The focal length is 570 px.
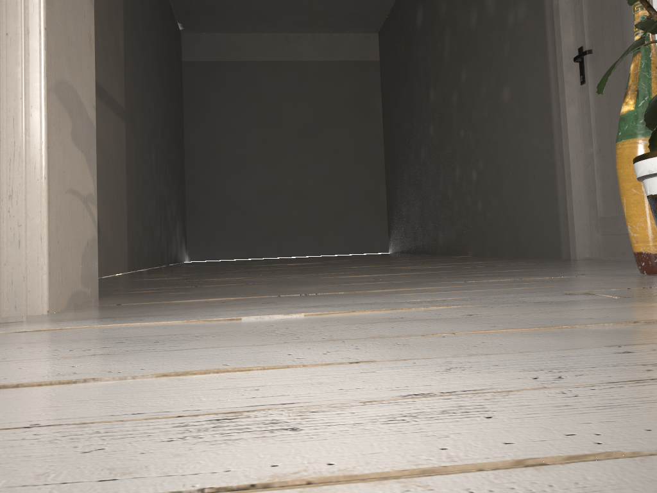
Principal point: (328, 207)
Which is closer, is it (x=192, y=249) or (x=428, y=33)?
(x=428, y=33)

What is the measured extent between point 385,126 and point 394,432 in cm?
726

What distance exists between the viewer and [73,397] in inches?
21.8

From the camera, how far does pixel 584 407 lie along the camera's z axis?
0.45 metres

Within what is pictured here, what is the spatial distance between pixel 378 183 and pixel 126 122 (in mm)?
4105

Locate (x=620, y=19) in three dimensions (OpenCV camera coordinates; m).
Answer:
(1.45, -0.94, 2.82)

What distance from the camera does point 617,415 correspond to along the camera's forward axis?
424 mm

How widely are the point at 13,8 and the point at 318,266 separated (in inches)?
99.8

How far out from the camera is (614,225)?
9.54ft

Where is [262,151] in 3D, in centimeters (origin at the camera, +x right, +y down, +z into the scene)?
(-87, -74, 748)

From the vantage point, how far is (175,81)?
6759 mm

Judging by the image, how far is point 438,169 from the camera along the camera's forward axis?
5357mm

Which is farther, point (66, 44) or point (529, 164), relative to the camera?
point (529, 164)

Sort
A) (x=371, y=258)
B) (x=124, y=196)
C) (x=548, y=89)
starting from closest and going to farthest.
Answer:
(x=548, y=89) < (x=124, y=196) < (x=371, y=258)

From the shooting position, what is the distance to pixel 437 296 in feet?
4.49

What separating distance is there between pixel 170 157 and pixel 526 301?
545 cm

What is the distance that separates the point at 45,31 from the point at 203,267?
3244 mm

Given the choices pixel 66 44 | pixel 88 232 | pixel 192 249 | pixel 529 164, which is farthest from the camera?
pixel 192 249

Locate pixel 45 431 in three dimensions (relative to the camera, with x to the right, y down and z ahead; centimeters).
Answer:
(-22, 18, 45)

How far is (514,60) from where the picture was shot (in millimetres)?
3716

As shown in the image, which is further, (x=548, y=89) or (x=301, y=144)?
(x=301, y=144)

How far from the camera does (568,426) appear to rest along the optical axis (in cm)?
40

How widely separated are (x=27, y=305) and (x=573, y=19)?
10.1ft
